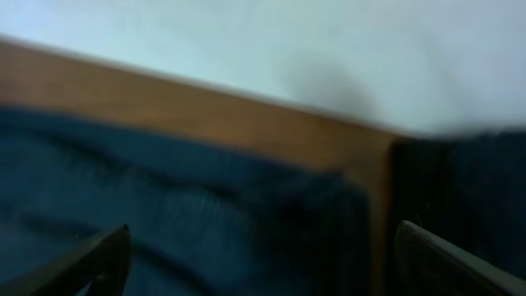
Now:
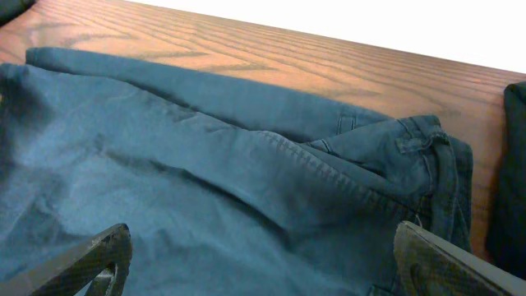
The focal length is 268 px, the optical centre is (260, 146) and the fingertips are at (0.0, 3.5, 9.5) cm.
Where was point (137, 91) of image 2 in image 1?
[59, 156]
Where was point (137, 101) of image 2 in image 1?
[62, 163]
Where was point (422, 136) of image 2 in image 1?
[329, 190]
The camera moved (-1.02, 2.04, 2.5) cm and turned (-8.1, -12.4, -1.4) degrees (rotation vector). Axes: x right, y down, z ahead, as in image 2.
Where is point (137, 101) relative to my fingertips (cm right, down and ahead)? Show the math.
Same point in image 1: (62, 163)
Lens distortion: small
Corrected for the turn = (62, 163) rotated by (8.1, 12.4, 1.4) degrees = (140, 122)
Shift in y = 122 - 101 = 21 px
Pixels from centre = 122 - 146 = -24 px
Depth = (focal length × move down - pixels from centre × move ahead) / shift = (268 × 2.04 - (-24) × 2.5) / 21 = (546.72 - (-60)) / 21 = 606.72 / 21 = 28.9 cm
Right of the camera = (x - centre x) × depth / focal length = (137 - 260) × 28.9 / 268 = -13.3 cm
Down from the camera = (y - centre y) × depth / focal length = (101 - 146) × 28.9 / 268 = -4.9 cm
Offset = (right, down, depth) - fingertips = (-13.3, -4.9, 28.9) - (0.0, 3.5, 9.5) = (-13.3, -8.4, 19.4) cm
Between the fingers? no
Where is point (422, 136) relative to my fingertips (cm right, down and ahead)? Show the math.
Same point in image 1: (329, 190)
Lens distortion: small, but there's too little parallax to triangulate reliably
Estimated depth ≈ 22.2 cm
Right of the camera ≈ 13.6 cm
Down from the camera ≈ -0.9 cm
Offset = (right, down, depth) - fingertips = (13.6, -0.9, 22.2) - (0.0, 3.5, 9.5) = (13.6, -4.4, 12.7) cm
Between the fingers? no
